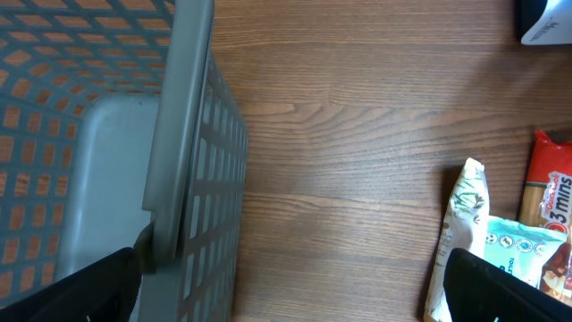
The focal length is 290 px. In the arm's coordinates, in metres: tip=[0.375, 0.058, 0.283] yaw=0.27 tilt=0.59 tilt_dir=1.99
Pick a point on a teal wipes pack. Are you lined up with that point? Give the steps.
Teal wipes pack: at (521, 246)
Going straight down, the gripper lands at: (306, 214)
Gap right in the image ≈ 0.235 m
Gap up in the image ≈ -0.029 m
Image right, in the arm's axes = (cos(yaw), sin(yaw)) = (cos(0.27), sin(0.27)) = (0.964, 0.267)
Image up, in the arm's axes = (-sin(yaw), cos(yaw)) = (-0.267, 0.964)
Move = gap right * image right + gap up * image up = 0.235 * (0.964, 0.267) + (-0.029) * (-0.267, 0.964) = (0.234, 0.035) m
New position = tip + move = (0.375, 0.058) + (0.234, 0.035) = (0.609, 0.093) m
Distance to move = sqrt(0.234^2 + 0.035^2) = 0.237 m
Lined up (within 0.02 m)? 0.237 >= 0.02, so no
